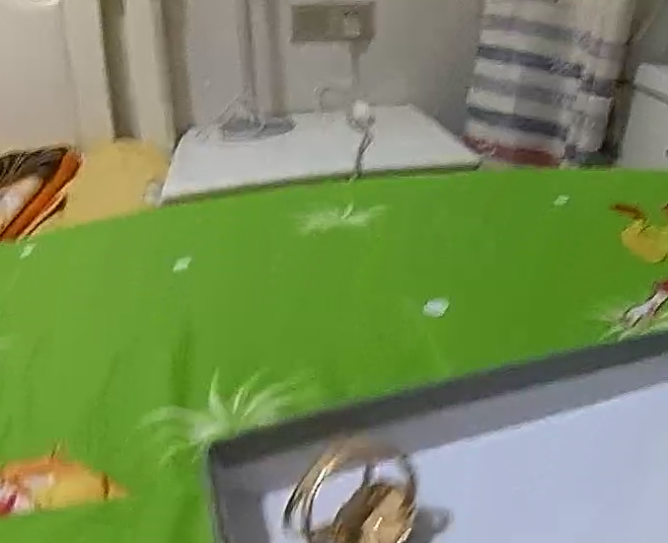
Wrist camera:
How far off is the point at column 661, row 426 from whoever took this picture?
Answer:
I'd say 21.6 cm.
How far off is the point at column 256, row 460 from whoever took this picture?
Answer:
I'd say 19.3 cm.
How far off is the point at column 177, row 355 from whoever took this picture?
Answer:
I'd say 28.6 cm.
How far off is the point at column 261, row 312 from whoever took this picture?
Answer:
I'd say 31.4 cm.
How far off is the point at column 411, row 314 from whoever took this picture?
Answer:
I'd say 30.5 cm.
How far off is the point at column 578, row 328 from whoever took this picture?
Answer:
I'd say 28.7 cm.
